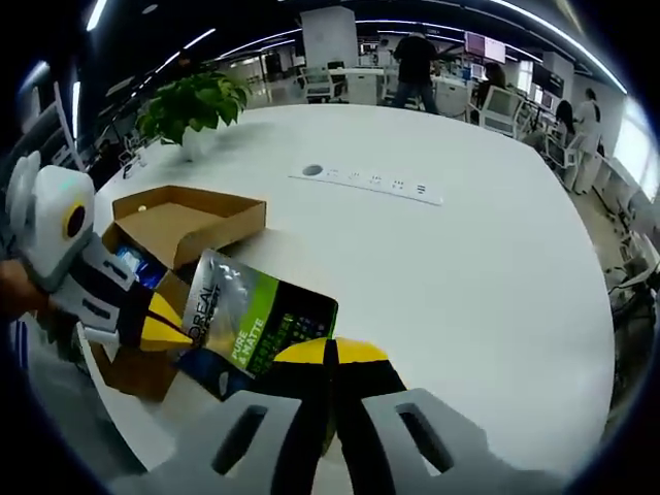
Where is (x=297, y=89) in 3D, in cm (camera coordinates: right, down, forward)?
(-72.6, -338.6, 384.2)

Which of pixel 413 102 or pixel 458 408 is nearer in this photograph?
pixel 458 408

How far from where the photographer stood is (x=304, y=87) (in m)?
2.662

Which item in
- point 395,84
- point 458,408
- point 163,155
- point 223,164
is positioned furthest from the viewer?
point 395,84

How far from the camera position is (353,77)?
2.255 meters

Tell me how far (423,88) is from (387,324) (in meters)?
2.712

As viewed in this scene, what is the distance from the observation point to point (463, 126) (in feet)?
1.952

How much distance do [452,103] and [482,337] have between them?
2829 millimetres

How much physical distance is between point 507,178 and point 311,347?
54.2cm

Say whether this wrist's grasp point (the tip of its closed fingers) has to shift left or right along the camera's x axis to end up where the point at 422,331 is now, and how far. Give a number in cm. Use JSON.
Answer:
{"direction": "right", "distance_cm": 8.3}

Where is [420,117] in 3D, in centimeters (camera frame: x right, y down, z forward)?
(32.5, -46.1, 64.4)

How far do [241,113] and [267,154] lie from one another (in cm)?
71.4

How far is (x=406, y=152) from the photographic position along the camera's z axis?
17.74 inches

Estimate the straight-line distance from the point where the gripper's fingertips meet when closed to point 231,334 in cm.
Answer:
9.1

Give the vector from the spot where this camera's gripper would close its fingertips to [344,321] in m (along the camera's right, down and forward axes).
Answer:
(0.004, 0.025, 0.089)

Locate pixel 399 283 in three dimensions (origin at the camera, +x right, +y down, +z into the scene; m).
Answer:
(0.079, 0.045, 0.239)

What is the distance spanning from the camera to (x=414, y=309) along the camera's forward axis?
21.5cm

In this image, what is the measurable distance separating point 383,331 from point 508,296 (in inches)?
6.87

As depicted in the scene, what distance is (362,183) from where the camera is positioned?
0.375 m

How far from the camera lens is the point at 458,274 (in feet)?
0.770

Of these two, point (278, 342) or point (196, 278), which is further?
point (196, 278)

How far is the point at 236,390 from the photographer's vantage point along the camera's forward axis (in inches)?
4.87

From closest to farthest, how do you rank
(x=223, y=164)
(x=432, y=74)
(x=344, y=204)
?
1. (x=344, y=204)
2. (x=223, y=164)
3. (x=432, y=74)

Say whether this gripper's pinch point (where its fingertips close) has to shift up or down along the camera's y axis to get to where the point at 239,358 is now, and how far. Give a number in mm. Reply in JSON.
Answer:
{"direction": "down", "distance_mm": 30}

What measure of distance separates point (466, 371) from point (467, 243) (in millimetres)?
176

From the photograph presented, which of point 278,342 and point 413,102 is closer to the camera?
point 278,342

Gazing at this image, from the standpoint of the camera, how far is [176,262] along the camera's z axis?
0.554 ft
